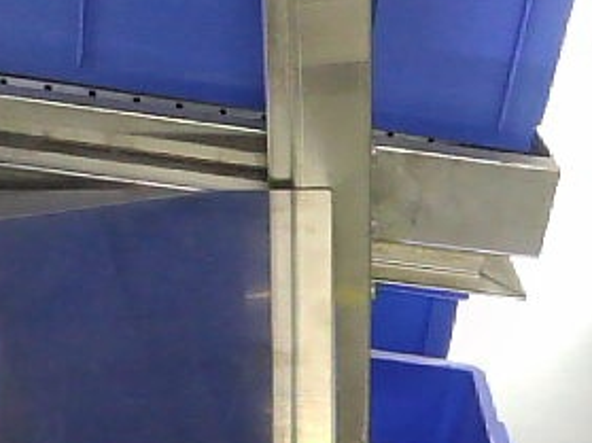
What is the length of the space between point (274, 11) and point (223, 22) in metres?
0.103

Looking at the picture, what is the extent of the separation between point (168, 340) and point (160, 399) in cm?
4.9

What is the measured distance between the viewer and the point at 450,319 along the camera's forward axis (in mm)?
1327

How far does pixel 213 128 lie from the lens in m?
0.675

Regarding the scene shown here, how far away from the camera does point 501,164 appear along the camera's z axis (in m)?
0.707

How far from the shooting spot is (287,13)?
618mm

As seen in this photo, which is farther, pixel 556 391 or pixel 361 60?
pixel 556 391

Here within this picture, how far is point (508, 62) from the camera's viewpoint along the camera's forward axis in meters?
0.731

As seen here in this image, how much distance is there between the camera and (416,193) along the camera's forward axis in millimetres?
718

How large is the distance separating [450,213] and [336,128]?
0.412 ft

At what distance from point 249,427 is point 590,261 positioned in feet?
6.823

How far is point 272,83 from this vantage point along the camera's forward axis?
63.8 centimetres

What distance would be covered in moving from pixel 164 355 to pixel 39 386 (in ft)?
0.180

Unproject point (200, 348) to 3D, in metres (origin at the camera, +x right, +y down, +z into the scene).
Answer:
(-0.042, 0.057, 0.469)

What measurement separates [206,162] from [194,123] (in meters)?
0.027

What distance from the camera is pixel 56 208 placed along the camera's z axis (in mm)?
625

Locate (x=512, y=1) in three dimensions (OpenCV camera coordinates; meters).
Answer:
(0.147, -0.150, 0.715)

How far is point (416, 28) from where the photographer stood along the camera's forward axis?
2.378 feet

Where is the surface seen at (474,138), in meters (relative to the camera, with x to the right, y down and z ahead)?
(0.128, -0.059, 0.752)

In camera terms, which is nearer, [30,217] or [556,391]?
[30,217]
